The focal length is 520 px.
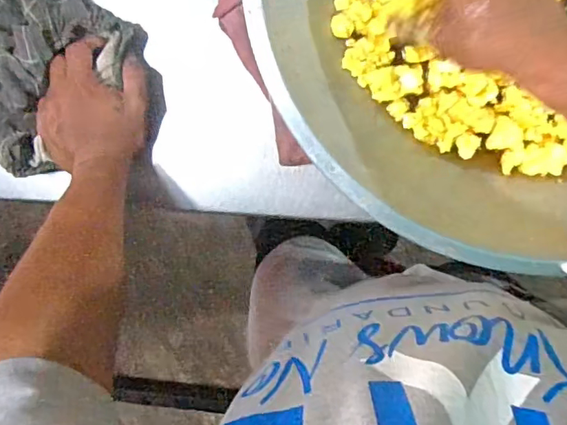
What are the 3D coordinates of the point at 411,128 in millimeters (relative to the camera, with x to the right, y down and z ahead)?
(113, -79, 481)

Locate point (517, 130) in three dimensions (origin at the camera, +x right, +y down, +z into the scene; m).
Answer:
(0.199, -0.074, 0.470)

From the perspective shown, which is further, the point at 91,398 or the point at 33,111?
the point at 33,111

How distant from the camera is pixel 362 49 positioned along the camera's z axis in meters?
0.469

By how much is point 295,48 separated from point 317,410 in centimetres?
27.9

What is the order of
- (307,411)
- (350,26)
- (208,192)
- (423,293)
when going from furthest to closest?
(208,192) > (350,26) > (423,293) > (307,411)

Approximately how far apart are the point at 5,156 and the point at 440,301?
0.423m

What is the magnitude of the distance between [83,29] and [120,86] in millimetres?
65

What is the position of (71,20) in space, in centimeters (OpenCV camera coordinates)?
(-20.5, -18.7, 46.9)

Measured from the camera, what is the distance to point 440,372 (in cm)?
28.2

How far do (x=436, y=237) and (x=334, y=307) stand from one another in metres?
0.092

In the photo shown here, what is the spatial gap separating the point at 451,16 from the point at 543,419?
0.259 m

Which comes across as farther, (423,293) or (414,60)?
(414,60)

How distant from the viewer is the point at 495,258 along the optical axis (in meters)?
0.407

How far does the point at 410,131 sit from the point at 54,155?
343 millimetres

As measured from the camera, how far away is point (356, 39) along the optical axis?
1.540 feet

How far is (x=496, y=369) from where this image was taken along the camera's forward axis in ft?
1.003

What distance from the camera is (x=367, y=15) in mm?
460

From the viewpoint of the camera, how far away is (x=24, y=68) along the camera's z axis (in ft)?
1.538

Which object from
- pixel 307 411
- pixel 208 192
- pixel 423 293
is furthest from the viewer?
pixel 208 192

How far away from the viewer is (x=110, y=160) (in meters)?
0.460

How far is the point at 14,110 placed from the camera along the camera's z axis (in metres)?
0.488

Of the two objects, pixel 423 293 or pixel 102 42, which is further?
pixel 102 42
